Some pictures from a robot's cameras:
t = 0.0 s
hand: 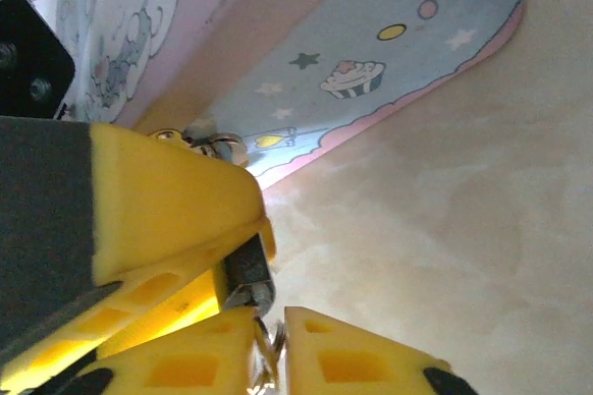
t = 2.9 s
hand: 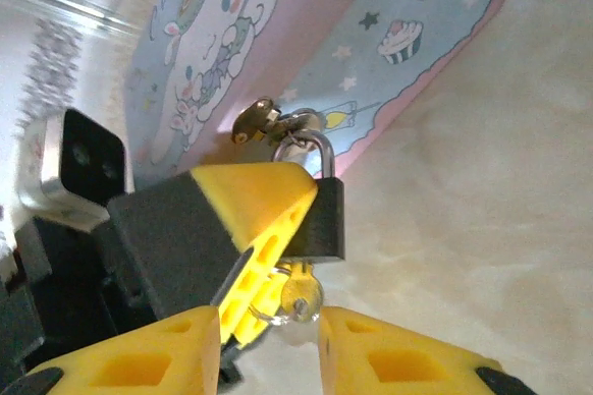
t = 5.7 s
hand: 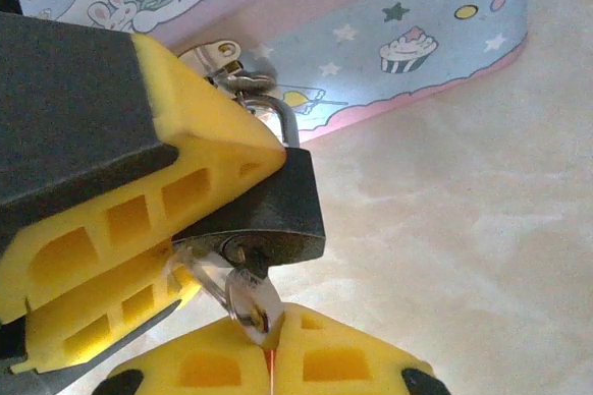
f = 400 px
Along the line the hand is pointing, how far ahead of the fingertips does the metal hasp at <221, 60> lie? about 4.3 cm
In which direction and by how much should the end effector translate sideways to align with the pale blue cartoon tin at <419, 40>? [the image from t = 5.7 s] 4.3 cm right
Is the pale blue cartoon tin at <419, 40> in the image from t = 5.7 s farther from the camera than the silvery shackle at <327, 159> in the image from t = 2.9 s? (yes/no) no
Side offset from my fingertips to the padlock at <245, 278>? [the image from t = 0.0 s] 0.6 cm left
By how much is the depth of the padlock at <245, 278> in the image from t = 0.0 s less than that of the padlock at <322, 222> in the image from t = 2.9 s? 4.4 cm
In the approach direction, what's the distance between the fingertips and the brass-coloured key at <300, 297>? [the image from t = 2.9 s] about 3.4 cm
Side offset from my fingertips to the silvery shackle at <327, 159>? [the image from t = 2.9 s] 2.1 cm right
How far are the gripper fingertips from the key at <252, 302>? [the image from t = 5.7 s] about 1.7 cm
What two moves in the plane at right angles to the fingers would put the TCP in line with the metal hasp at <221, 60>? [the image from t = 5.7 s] 1.3 cm left, 5.3 cm up
